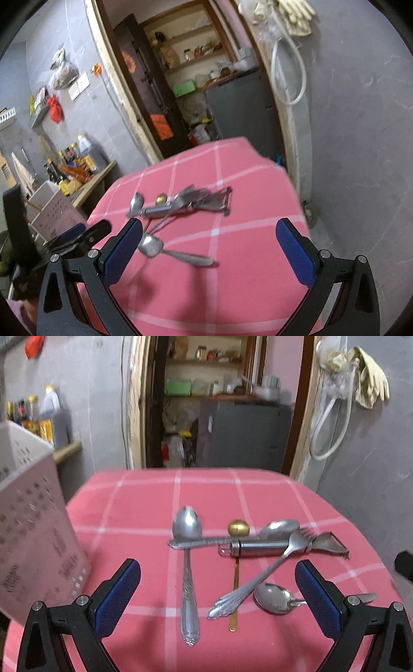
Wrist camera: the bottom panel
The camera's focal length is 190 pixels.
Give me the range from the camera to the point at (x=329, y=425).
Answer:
Approx. 62.1 centimeters
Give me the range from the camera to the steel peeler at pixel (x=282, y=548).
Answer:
Approx. 19.9 centimeters
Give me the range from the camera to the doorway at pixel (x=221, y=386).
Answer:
Approx. 157.5 centimeters
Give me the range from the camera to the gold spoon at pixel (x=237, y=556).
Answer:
Approx. 20.7 centimeters
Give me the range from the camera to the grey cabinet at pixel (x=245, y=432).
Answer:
Approx. 101.2 centimeters
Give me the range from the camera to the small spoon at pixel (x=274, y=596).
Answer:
Approx. 15.0 centimeters
